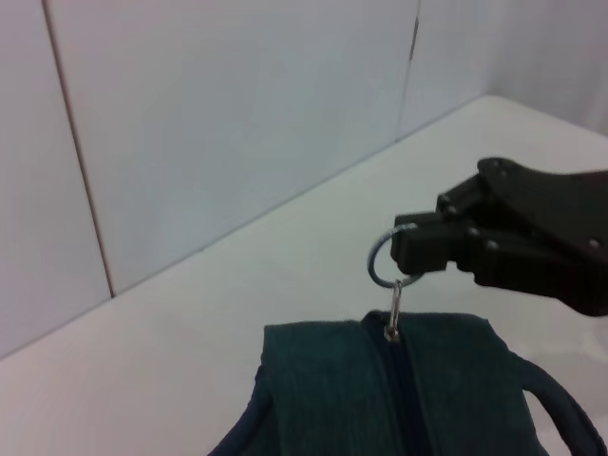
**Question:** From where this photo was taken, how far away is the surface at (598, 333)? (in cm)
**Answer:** Estimated at 48.3 centimeters.

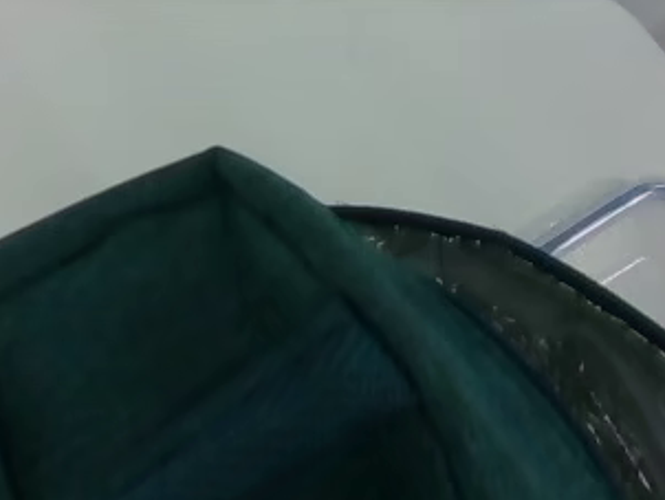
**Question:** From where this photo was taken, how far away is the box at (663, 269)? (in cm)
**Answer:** Estimated at 73.1 centimeters.

